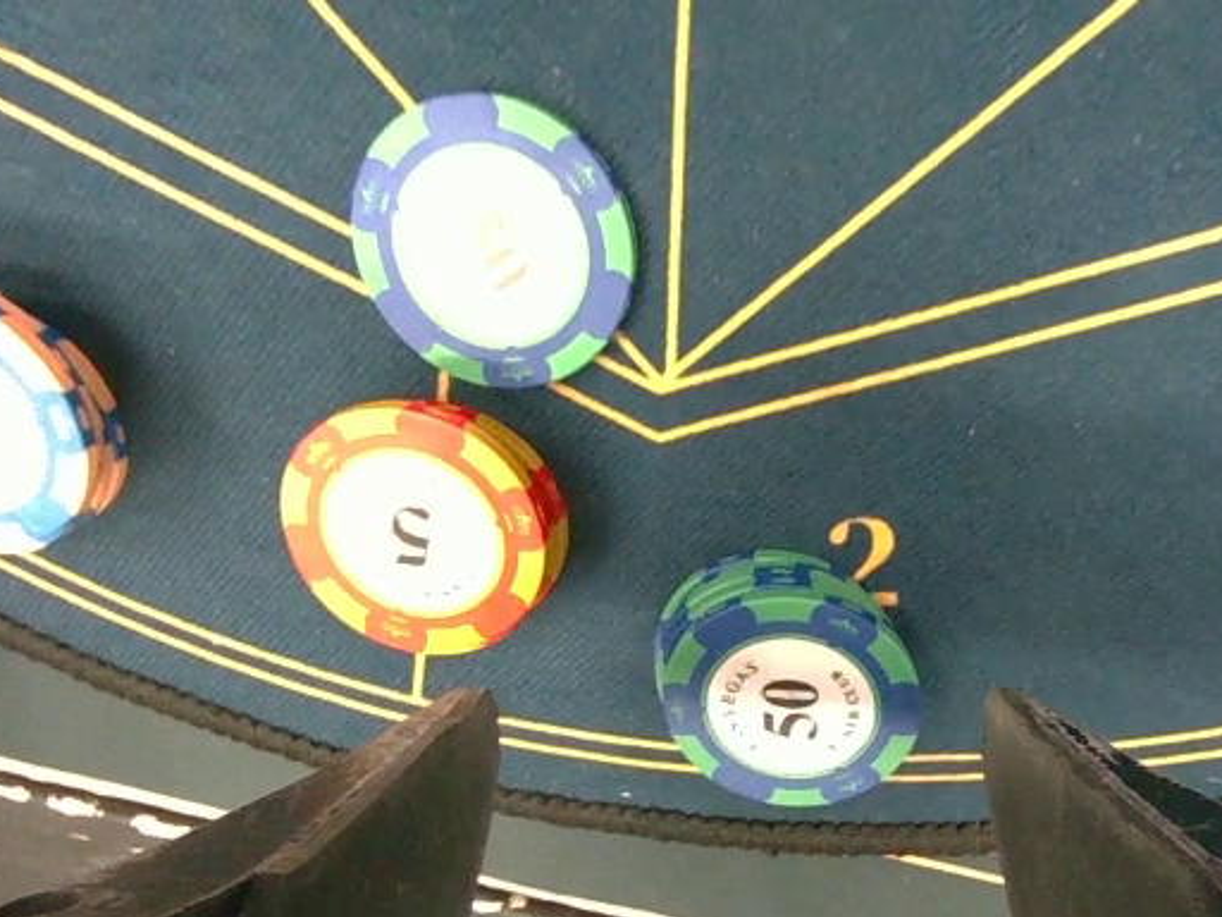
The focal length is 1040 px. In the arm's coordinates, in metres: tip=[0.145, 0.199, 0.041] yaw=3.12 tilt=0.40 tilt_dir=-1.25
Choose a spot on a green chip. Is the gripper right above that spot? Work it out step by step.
Green chip: at (788, 679)
Where the gripper would land: (748, 712)
Error right in the picture ≈ 0.006 m
Error up in the picture ≈ 0.007 m
Picture right, in the arm's axes = (cos(yaw), sin(yaw)) = (cos(3.12), sin(3.12)) = (-1.000, 0.022)
Picture up, in the arm's axes = (-sin(yaw), cos(yaw)) = (-0.022, -1.000)
Move = error right × picture right + error up × picture up = 0.006 × (-1.000, 0.022) + 0.007 × (-0.022, -1.000) = (-0.006, -0.007) m
New position = tip + move = (0.145, 0.199) + (-0.006, -0.007) = (0.139, 0.192) m
Length of the move = √((-0.006)² + (-0.007)²) = 0.009 m
Lined up (within 0.02 m)? 0.009 < 0.02, so yes
